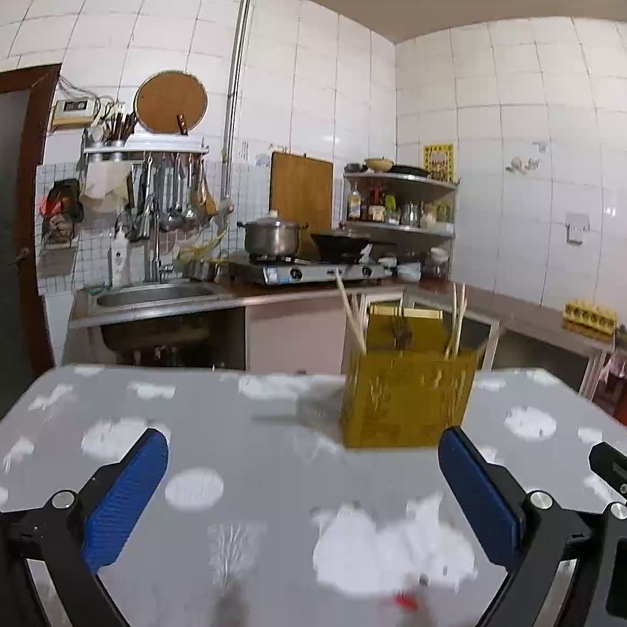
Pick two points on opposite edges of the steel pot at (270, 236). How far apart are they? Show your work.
Real size ~ 23.0 cm
Edges: (245, 234), (298, 234)
Size in pixels = 298 - 245 = 53 px
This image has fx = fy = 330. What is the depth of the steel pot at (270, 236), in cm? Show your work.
Distance = focal length * real size / size in pixels = 330 * 23.0 / 53 = 143.2 cm
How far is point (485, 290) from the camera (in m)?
1.80
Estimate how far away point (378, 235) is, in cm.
215.9
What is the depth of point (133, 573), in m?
0.19
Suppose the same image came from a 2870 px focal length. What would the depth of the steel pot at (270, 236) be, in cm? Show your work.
Distance = focal length * real size / size in pixels = 2870 * 23.0 / 53 = 1245.5 cm
